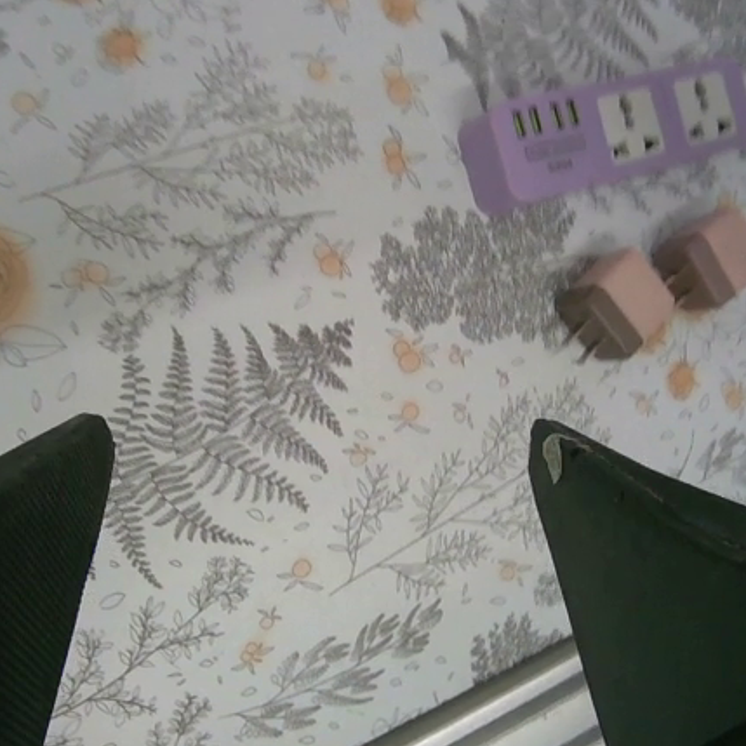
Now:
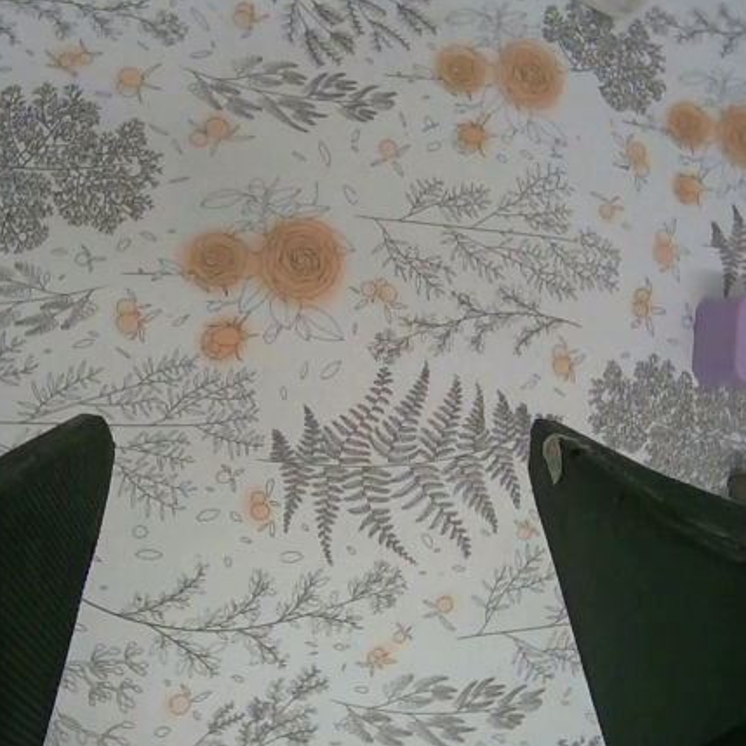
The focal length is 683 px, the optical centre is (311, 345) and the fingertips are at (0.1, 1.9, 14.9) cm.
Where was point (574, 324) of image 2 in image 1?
[327, 212]
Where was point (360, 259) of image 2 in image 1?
[47, 248]
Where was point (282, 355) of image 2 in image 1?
[2, 395]
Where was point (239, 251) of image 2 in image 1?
out of view
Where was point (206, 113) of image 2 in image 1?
out of view
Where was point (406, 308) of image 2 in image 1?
[125, 280]
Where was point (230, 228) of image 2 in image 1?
out of view
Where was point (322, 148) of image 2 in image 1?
out of view
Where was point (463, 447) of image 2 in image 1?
[255, 401]
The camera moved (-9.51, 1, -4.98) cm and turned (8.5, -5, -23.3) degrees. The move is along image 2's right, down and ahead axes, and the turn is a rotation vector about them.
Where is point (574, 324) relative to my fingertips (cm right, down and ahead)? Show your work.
Same point in image 1: (327, 212)
Lens distortion: small
Corrected for the turn = (327, 212) rotated by (-8.5, 5, 23.3) degrees = (415, 340)
Shift in x = 415 - 574 = -159 px
Pixels from centre = 415 - 311 = 104 px
Depth = (focal length * move right - pixels from centre * move ahead) / shift = (683 * (-9.51) - 104 * (-4.98)) / (-159) = (-6495.33 - (-517.92)) / (-159) = -5977.41 / (-159) = 37.6 cm
Right of the camera = (x - centre x) * depth / focal length = (574 - 311) * 37.6 / 683 = 14.5 cm
Down from the camera = (y - centre y) * depth / focal length = (324 - 345) * 37.6 / 683 = -1.2 cm
From the fingertips = (right, down, depth) - fingertips = (14.5, -1.2, 37.6) - (0.1, 1.9, 14.9) = (14.4, -3.1, 22.7) cm
Is that point where the fingertips would close? no
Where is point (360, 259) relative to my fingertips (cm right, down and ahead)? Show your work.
Same point in image 1: (47, 248)
Lens distortion: small
Corrected for the turn = (47, 248) rotated by (-8.5, 5, 23.3) degrees = (153, 268)
Shift in x = 153 - 360 = -207 px
Pixels from centre = 153 - 311 = -158 px
Depth = (focal length * move right - pixels from centre * move ahead) / shift = (683 * (-9.51) - (-158) * (-4.98)) / (-207) = (-6495.33 - 786.84) / (-207) = -7282.17 / (-207) = 35.2 cm
Right of the camera = (x - centre x) * depth / focal length = (360 - 311) * 35.2 / 683 = 2.5 cm
Down from the camera = (y - centre y) * depth / focal length = (259 - 345) * 35.2 / 683 = -4.4 cm
From the fingertips = (right, down, depth) - fingertips = (2.5, -4.4, 35.2) - (0.1, 1.9, 14.9) = (2.4, -6.3, 20.3) cm
Is that point where the fingertips would close? no
